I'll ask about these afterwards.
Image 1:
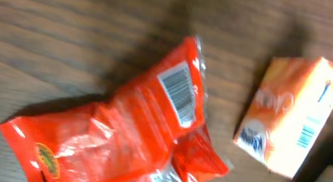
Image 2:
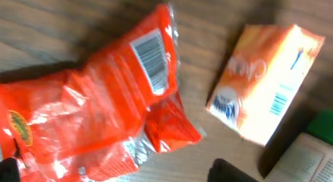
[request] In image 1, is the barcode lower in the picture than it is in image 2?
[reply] yes
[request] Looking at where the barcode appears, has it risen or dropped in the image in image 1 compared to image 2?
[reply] dropped
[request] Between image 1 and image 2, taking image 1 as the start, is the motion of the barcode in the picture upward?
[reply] yes
